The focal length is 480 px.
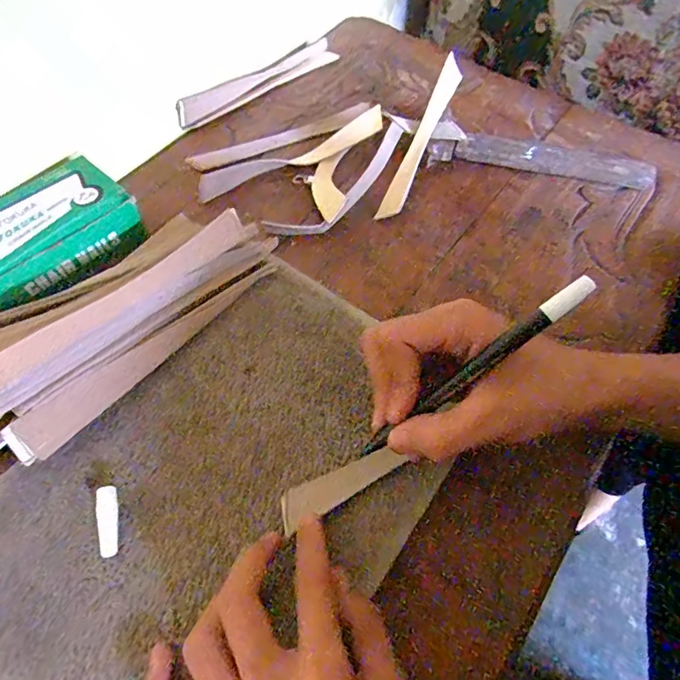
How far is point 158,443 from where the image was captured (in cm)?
29.7

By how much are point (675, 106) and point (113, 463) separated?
0.595 meters

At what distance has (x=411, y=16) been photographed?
69.2cm

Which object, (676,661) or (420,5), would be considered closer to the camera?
(676,661)

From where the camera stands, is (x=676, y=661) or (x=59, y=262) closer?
(x=59, y=262)

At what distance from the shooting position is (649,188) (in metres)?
0.438

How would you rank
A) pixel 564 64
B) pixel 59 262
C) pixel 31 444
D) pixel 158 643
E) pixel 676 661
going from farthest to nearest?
pixel 564 64
pixel 676 661
pixel 59 262
pixel 31 444
pixel 158 643

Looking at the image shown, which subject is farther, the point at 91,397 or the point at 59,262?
the point at 59,262

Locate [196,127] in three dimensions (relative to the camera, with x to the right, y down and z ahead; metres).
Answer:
(-0.141, -0.208, 0.468)

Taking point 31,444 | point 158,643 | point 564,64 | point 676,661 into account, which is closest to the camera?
point 158,643

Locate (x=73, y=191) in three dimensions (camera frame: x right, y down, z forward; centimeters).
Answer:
(-19.5, -10.9, 34.9)

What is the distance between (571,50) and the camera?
0.519 meters

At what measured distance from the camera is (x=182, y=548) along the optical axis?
10.63 inches

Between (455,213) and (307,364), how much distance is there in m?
0.201

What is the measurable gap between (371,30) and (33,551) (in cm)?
60.8

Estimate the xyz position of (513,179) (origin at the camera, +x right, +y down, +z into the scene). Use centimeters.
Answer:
(16.3, -15.2, 45.0)

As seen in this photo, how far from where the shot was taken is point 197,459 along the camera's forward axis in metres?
0.295

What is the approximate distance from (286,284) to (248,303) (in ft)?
0.106

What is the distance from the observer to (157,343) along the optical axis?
317 mm

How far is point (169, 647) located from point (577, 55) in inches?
25.27

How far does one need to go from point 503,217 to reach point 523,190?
4.3 cm

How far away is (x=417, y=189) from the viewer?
43.2cm

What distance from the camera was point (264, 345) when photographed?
338 millimetres
